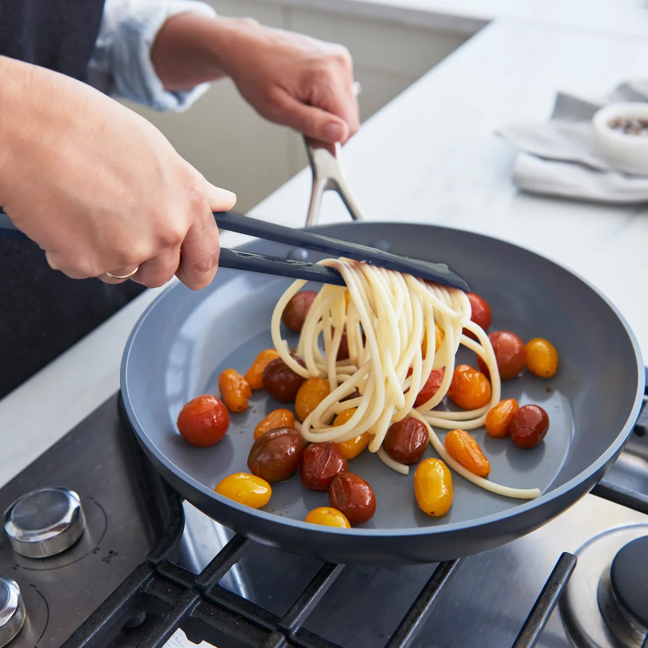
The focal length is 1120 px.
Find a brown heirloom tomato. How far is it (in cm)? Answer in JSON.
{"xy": [276, 454], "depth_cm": 65.7}
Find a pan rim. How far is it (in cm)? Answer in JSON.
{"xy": [431, 528], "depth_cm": 56.7}
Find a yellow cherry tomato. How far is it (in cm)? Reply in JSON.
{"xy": [245, 489], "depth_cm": 63.7}
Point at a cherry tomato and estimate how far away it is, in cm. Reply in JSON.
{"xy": [433, 487], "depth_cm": 63.9}
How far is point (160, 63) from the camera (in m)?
0.952
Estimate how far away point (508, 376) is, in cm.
74.9
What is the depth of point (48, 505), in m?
0.646
